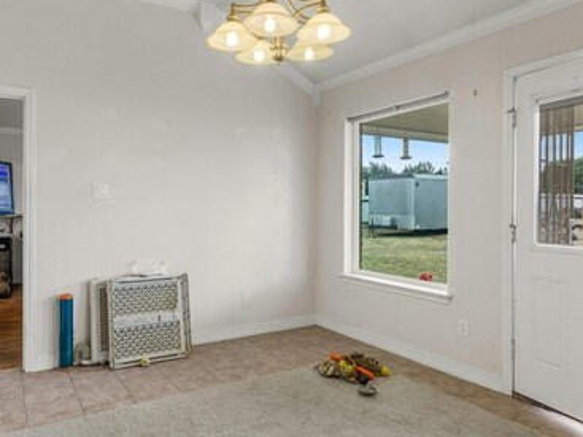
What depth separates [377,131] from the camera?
4508 mm

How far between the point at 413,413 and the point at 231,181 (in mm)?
2491

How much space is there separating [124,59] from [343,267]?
281 cm

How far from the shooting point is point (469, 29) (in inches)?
136

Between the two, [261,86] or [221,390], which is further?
[261,86]

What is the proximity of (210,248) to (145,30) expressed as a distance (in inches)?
78.6

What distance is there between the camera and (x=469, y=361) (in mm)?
3508

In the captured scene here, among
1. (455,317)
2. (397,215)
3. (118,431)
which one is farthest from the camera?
(397,215)

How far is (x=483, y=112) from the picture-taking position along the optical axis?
11.2 ft

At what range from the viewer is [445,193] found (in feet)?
12.7

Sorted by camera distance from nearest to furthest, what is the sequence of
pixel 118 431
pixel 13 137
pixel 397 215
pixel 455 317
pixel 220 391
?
pixel 118 431
pixel 220 391
pixel 455 317
pixel 397 215
pixel 13 137

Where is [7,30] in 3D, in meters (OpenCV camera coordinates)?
(-2.12, -1.39, 3.15)

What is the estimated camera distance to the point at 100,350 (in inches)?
138

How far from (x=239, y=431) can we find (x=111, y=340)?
4.78ft

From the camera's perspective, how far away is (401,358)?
393 centimetres

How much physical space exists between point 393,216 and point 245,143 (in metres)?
1.57

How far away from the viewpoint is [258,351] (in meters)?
3.96

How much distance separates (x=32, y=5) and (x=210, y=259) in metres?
2.52

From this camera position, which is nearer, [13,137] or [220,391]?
[220,391]

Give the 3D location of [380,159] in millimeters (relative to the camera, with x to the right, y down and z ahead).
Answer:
(831, -569, 4513)

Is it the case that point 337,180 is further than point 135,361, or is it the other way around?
point 337,180

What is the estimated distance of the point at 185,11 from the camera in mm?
3972

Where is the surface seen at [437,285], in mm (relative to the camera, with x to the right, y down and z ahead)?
(1182, 552, 3926)
